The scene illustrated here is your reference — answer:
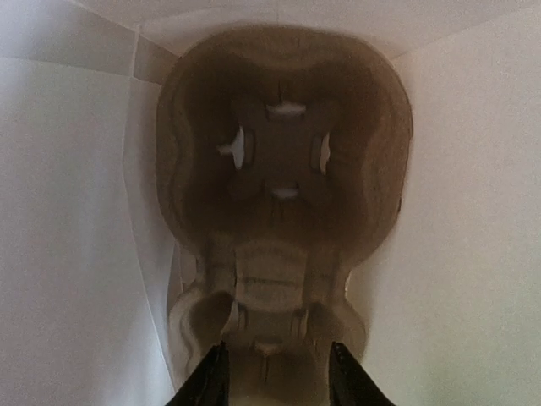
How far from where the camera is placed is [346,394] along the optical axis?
0.065 m

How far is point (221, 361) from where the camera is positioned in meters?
0.083

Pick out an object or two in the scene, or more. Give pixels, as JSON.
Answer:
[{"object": "pulp cup carrier", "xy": [283, 161]}]

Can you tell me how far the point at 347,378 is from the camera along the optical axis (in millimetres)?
69

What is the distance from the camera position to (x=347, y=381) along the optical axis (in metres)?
0.068

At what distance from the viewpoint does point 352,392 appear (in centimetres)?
6.3
